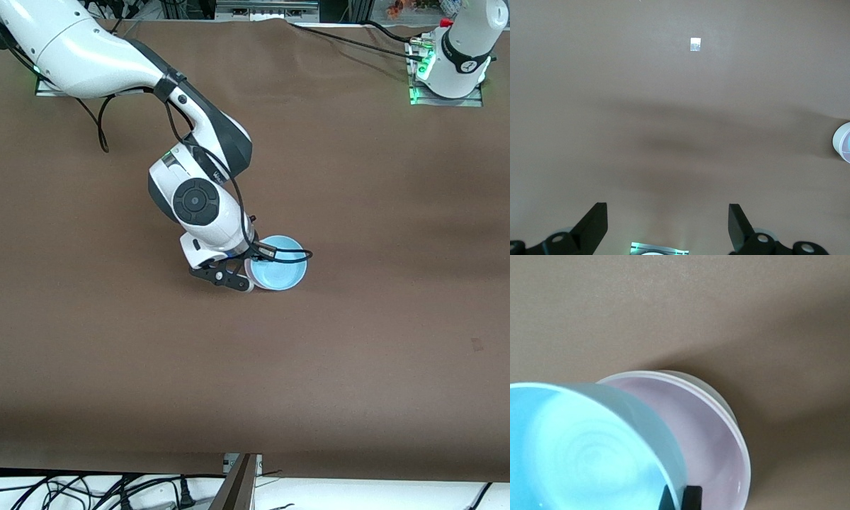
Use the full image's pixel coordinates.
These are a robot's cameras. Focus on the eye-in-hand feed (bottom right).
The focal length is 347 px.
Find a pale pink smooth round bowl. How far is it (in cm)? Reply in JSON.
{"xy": [719, 450], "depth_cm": 23.1}
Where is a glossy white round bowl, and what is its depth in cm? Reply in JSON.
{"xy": [710, 388], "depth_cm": 22.7}
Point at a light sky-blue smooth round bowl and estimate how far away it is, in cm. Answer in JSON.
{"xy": [554, 477], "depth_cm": 17.8}
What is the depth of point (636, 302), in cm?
23.0
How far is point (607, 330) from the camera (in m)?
0.24
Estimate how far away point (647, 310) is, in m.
0.23
